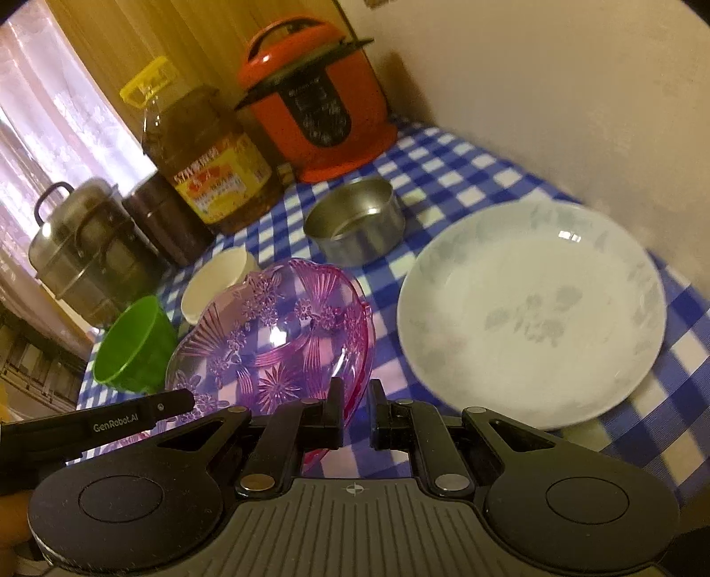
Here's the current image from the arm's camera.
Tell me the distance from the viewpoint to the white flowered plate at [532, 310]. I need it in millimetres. That's 224 mm.
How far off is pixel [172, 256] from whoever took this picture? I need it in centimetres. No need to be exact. The depth is 60 cm.
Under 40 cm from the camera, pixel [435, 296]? yes
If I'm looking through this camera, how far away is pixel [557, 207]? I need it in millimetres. Close to 241 mm.
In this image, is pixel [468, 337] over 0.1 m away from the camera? yes
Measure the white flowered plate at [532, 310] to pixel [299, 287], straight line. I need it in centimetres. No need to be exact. Roughly 17 cm.
